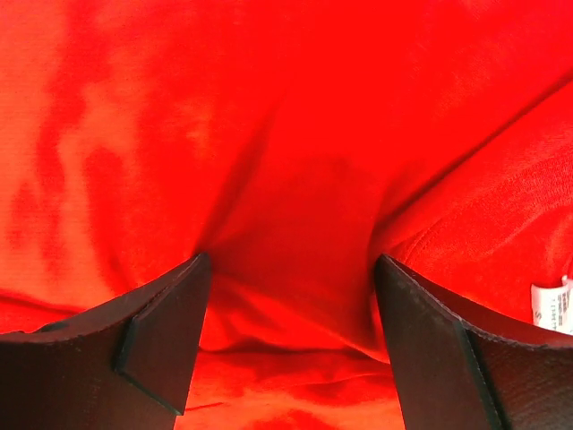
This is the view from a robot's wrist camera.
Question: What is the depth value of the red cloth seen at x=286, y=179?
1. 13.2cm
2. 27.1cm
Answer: 1

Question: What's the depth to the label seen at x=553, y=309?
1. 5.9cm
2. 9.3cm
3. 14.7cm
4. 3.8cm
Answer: 3

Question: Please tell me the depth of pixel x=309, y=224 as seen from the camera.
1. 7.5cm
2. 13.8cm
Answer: 2

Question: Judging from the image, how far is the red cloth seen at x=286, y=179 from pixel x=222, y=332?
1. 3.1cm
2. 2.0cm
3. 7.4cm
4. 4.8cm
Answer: 3

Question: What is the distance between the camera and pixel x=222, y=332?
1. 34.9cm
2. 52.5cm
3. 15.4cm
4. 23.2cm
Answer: 3

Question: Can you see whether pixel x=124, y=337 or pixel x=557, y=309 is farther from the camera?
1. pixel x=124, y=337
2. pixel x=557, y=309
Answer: 2

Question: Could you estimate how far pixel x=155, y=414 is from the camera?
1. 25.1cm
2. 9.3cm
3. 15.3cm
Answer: 2

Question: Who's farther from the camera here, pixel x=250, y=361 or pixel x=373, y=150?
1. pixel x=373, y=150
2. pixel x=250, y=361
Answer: 2

